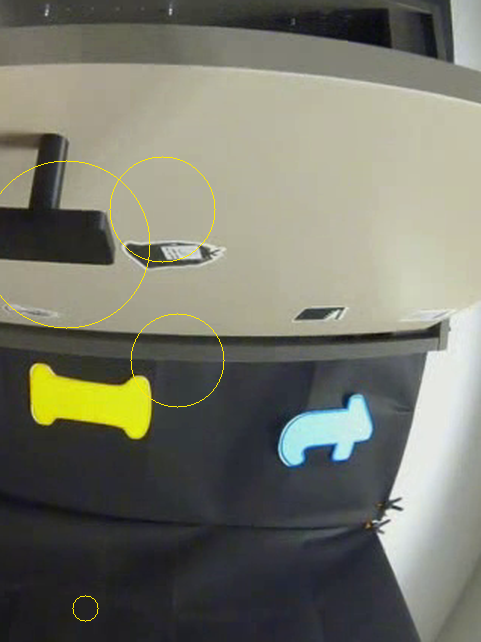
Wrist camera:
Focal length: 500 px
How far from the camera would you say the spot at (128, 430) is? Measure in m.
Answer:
1.19
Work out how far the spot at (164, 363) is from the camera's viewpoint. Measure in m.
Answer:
1.14
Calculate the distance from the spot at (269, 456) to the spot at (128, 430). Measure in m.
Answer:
0.42
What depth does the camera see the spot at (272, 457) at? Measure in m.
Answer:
1.29
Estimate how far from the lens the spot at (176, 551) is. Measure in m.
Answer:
1.23
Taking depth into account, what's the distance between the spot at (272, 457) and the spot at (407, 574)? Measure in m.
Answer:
0.97
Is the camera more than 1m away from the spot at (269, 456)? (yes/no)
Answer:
Yes.
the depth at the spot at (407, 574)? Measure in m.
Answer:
1.63
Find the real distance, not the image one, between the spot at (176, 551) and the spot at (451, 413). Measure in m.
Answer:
1.01
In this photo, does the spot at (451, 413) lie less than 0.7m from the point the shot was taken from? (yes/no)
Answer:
No.
